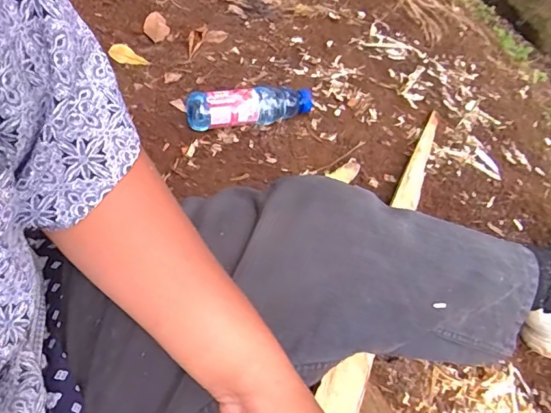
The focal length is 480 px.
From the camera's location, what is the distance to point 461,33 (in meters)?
1.493

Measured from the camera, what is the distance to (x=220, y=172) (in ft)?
2.516

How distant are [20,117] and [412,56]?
3.494ft

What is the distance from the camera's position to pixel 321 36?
111.7 centimetres

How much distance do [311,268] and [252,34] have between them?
769 mm

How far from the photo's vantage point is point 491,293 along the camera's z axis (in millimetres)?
598

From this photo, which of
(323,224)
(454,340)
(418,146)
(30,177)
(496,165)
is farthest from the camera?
(496,165)

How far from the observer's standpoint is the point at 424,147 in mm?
907

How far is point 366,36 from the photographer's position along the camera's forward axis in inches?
45.37

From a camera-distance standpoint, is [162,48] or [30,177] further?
[162,48]

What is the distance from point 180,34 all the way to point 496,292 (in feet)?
2.528

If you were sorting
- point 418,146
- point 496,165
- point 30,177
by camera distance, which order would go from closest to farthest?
point 30,177 → point 418,146 → point 496,165

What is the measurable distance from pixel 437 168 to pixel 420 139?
6.4 centimetres

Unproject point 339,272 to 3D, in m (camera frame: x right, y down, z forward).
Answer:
(0.059, 0.062, 0.457)

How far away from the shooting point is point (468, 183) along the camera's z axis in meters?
0.936

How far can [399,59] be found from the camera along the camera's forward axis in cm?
112.9

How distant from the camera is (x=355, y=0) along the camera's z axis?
1.293 meters

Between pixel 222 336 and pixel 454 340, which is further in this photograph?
pixel 454 340

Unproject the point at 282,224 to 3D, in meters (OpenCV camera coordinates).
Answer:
(0.006, 0.016, 0.441)

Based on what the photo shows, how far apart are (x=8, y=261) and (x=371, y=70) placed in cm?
93.5

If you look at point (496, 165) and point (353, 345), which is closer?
point (353, 345)

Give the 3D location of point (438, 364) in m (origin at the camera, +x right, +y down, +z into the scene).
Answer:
(0.209, 0.202, 0.644)

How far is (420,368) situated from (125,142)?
1.629ft
